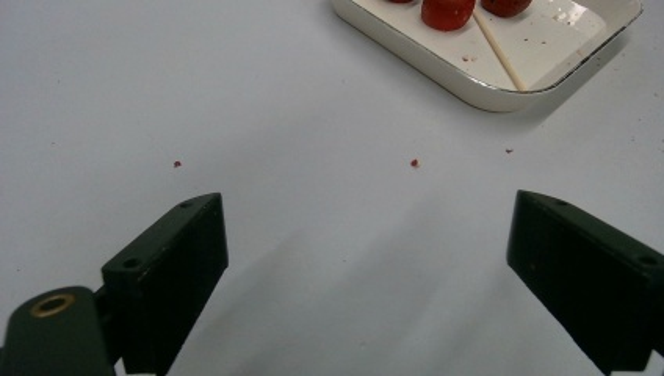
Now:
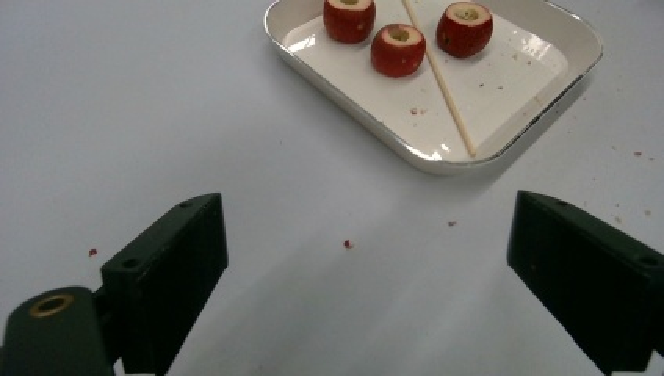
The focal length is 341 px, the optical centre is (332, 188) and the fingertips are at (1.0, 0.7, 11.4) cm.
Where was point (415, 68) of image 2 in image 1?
[464, 22]
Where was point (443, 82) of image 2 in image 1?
[490, 36]
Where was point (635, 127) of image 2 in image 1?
out of view
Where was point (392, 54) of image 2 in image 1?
[446, 4]
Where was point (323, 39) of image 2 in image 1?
[375, 1]
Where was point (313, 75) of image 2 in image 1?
[373, 19]
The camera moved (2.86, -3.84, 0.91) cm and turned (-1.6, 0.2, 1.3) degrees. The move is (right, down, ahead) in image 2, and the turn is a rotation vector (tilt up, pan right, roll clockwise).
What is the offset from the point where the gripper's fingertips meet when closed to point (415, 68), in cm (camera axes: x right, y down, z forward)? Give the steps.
Same point in image 1: (464, 22)
Lens distortion: small
With the camera's turn undone = (464, 22) rotated by (1.6, -0.2, -1.3) degrees = (461, 7)
Shift in y = 7 - 68 = -61 px
Pixels from centre = 7 - 188 = -181 px
Depth = (focal length * move down - pixels from centre * move ahead) / shift = (341 * (-3.84) - (-181) * 0.91) / (-61) = (-1309.44 - (-164.71)) / (-61) = -1144.73 / (-61) = 18.8 cm
Right of the camera = (x - centre x) * depth / focal length = (415 - 332) * 18.8 / 341 = 4.6 cm
Down from the camera = (y - centre y) * depth / focal length = (68 - 188) * 18.8 / 341 = -6.6 cm
Offset = (right, down, depth) - fingertips = (4.6, -6.6, 18.8) - (1.0, 0.7, 11.4) = (3.6, -7.3, 7.4) cm
Between the fingers? no
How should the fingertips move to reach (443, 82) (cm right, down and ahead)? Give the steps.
Same point in image 1: (490, 36)
Lens distortion: small
With the camera's turn undone = (490, 36) rotated by (1.6, -0.2, -1.3) degrees = (487, 21)
Shift in y = 21 - 82 = -61 px
Pixels from centre = 21 - 188 = -167 px
Depth = (focal length * move down - pixels from centre * move ahead) / shift = (341 * (-3.84) - (-167) * 0.91) / (-61) = (-1309.44 - (-151.97)) / (-61) = -1157.47 / (-61) = 19.0 cm
Right of the camera = (x - centre x) * depth / focal length = (443 - 332) * 19.0 / 341 = 6.2 cm
Down from the camera = (y - centre y) * depth / focal length = (82 - 188) * 19.0 / 341 = -5.9 cm
Offset = (right, down, depth) - fingertips = (6.2, -5.9, 19.0) - (1.0, 0.7, 11.4) = (5.2, -6.6, 7.6) cm
Between the fingers? no
